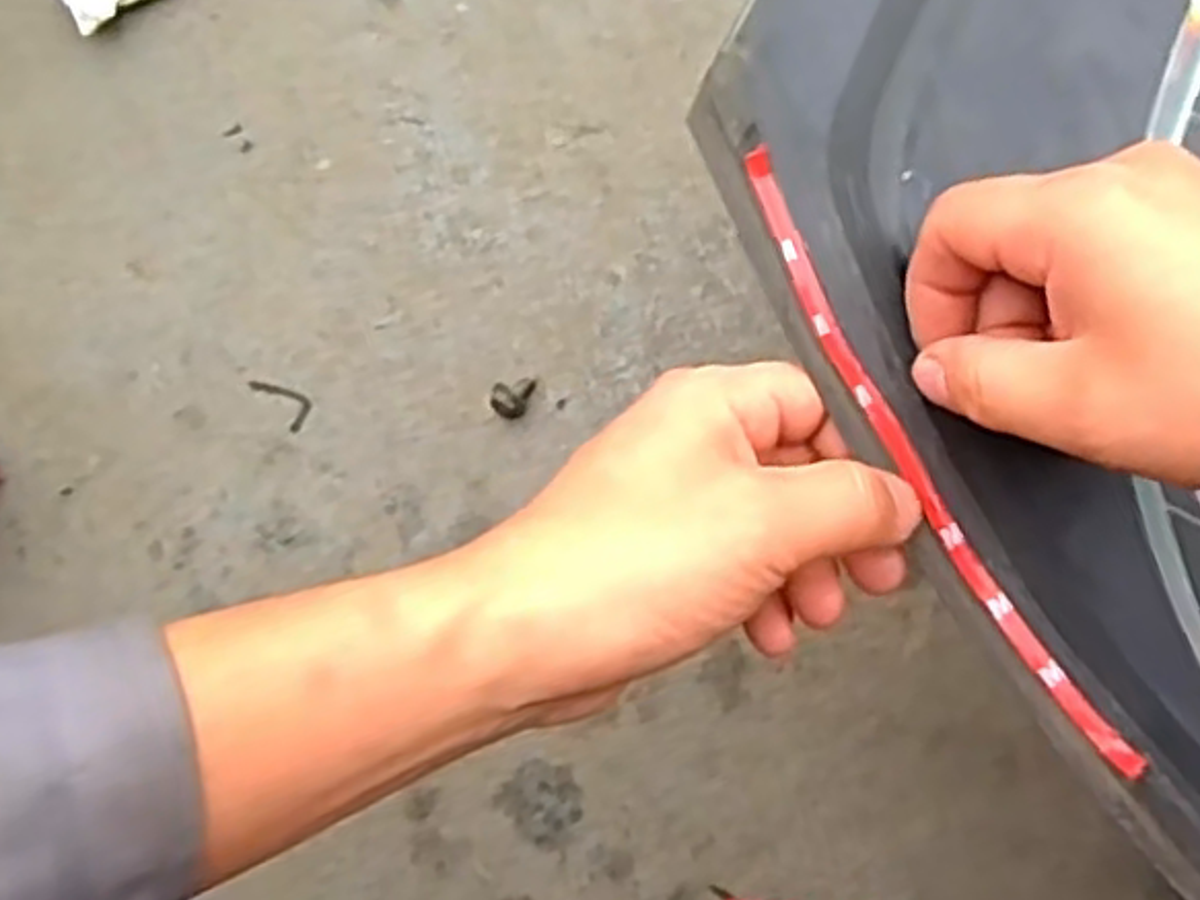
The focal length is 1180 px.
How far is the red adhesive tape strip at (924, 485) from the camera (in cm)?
31.2
